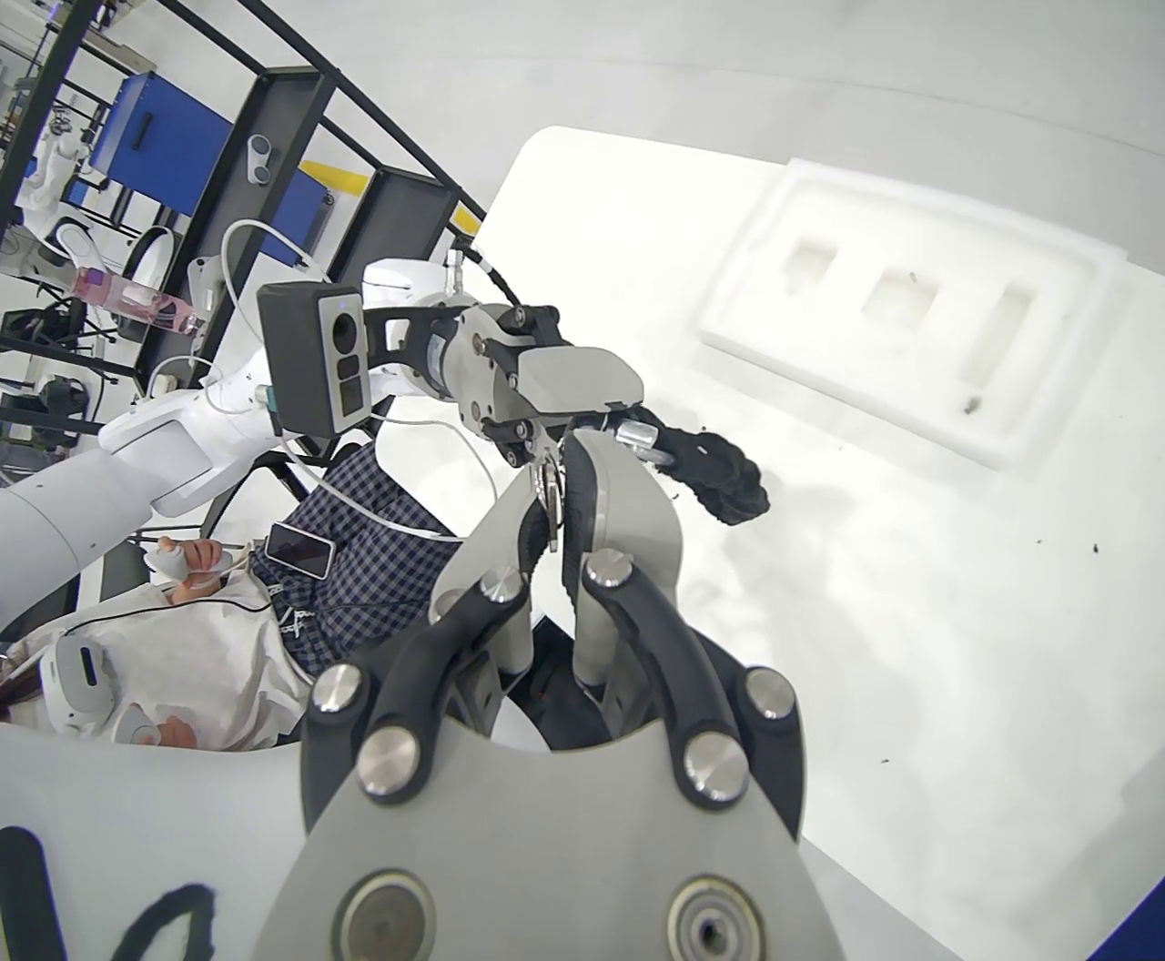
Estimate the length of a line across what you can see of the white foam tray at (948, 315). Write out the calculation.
Physical size ≈ 21.0 cm
Opposite edges: (860, 408), (953, 195)
Size in the image = √((953 − 860)² + (408 − 195)²) = 232 px
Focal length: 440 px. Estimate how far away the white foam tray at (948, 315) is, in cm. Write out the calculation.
Depth = focal length × physical size / size in the image = 440 × 21.0 / 232 = 39.8 cm
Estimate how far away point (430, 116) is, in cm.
167.4
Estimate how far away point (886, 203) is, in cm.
39.2
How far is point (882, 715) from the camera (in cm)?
37.0
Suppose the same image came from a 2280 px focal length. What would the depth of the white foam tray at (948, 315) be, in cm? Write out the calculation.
Depth = focal length × physical size / size in the image = 2280 × 21.0 / 232 = 206.4 cm
